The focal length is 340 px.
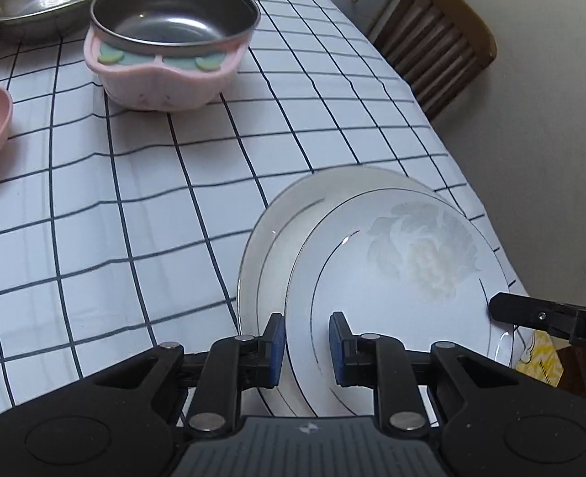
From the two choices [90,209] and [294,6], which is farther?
[294,6]

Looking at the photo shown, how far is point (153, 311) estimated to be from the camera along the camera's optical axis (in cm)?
17.0

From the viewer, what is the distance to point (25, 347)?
0.134m

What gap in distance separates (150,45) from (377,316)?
19.7cm

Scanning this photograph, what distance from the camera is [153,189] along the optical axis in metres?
0.200

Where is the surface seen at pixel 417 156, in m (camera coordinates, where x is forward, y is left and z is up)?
(0.310, -0.120, 0.080)

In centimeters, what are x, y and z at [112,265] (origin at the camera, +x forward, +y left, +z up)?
(17.2, 10.1, -1.4)

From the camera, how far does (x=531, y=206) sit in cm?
77.9

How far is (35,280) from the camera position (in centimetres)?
15.1

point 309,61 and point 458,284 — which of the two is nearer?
point 458,284

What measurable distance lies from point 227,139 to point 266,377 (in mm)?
185

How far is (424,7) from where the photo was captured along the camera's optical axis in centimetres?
84.9

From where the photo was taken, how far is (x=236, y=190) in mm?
221

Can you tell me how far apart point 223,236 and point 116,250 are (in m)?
0.065

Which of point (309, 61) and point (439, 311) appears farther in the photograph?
point (309, 61)

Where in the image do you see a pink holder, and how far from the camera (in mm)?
(167, 87), 176 mm

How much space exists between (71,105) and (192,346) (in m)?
0.195

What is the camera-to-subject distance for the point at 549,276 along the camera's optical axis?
77.1cm
